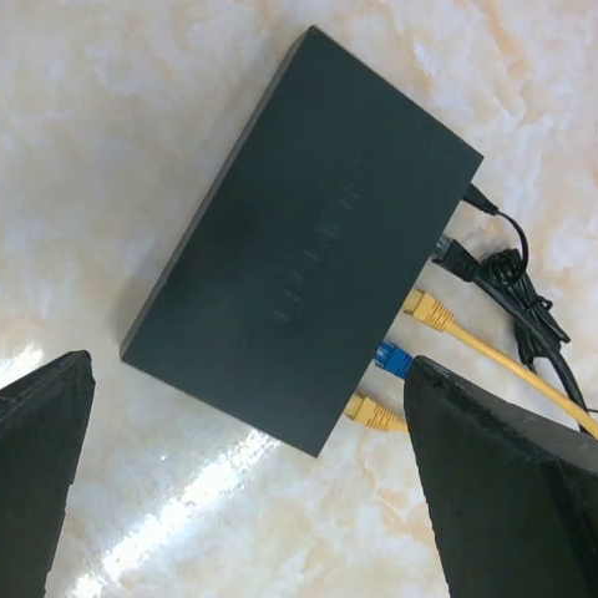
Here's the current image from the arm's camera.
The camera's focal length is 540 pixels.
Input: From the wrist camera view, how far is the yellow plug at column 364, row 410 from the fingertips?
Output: 0.126m
